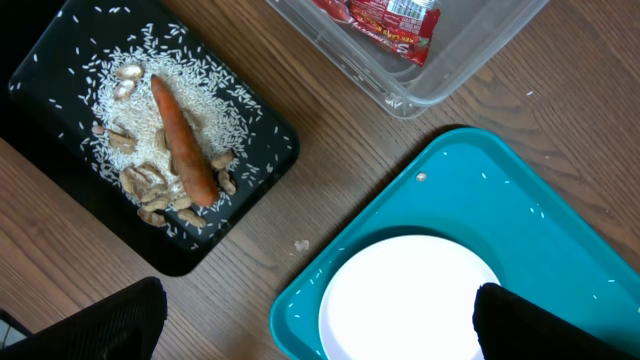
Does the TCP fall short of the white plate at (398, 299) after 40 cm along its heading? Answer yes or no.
No
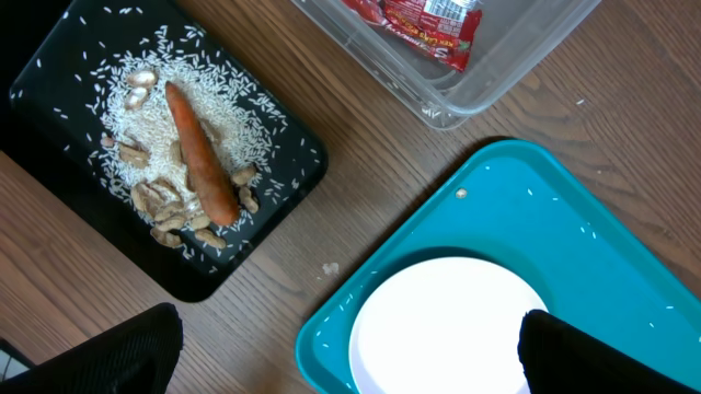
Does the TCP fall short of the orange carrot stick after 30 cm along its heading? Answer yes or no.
No
